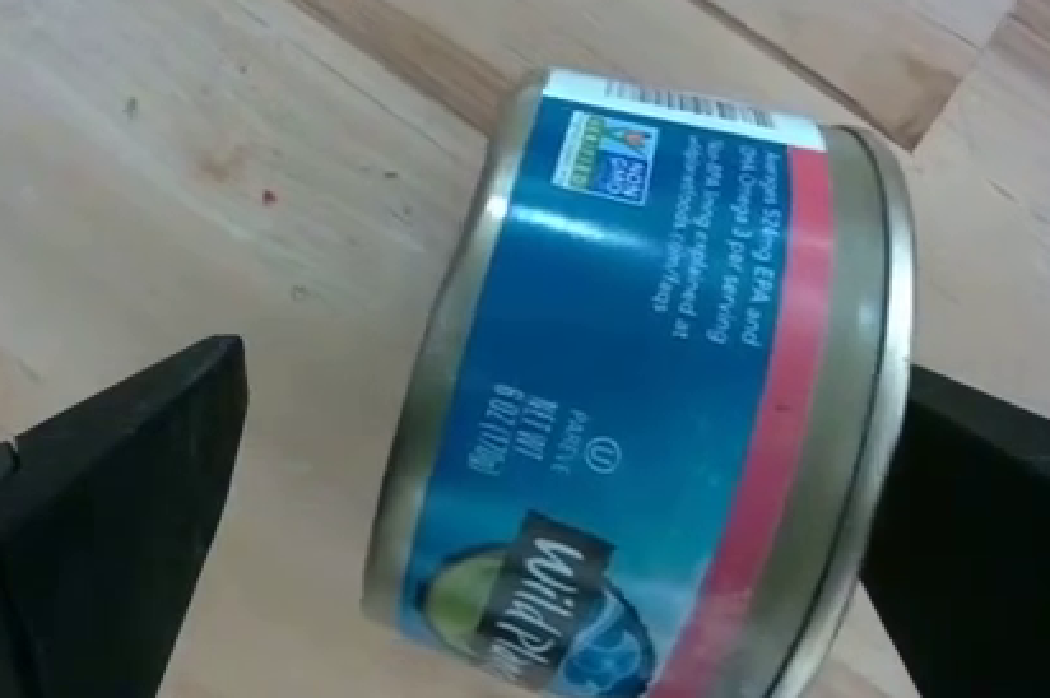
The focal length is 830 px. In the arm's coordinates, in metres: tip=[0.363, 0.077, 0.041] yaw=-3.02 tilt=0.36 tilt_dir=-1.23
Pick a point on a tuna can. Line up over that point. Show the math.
Tuna can: at (668, 396)
Going straight down, the gripper lands at: (537, 378)
Offset right in the picture ≈ 0.013 m
Offset up in the picture ≈ 0.004 m
Picture right, in the arm's axes = (cos(yaw), sin(yaw)) = (cos(-3.02), sin(-3.02)) = (-0.993, -0.121)
Picture up, in the arm's axes = (-sin(yaw), cos(yaw)) = (0.121, -0.993)
Move = offset right × picture right + offset up × picture up = 0.013 × (-0.993, -0.121) + 0.004 × (0.121, -0.993) = (-0.012, -0.006) m
Goal = tip + move = (0.363, 0.077) + (-0.012, -0.006) = (0.351, 0.071) m
Distance to move = √((-0.012)² + (-0.006)²) = 0.013 m
Lined up before moving (within 0.02 m)? 0.013 < 0.02, so yes
